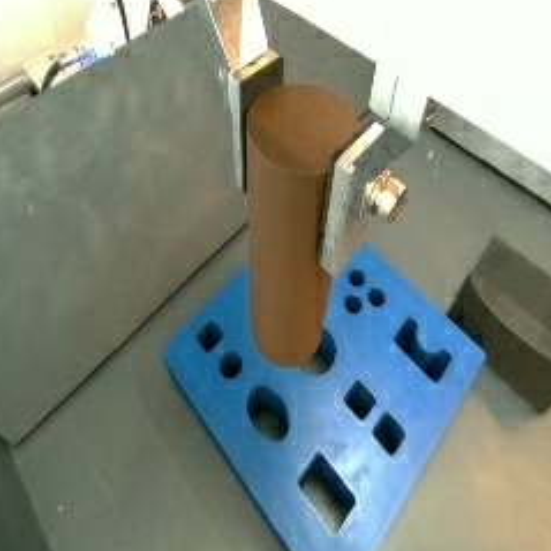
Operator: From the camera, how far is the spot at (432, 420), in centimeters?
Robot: 32.4 centimeters.
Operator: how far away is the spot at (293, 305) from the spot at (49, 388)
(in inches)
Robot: 13.1 inches.
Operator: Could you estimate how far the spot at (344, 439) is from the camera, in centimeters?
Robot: 31.7 centimeters.
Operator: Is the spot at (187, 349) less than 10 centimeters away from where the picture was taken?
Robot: Nope.
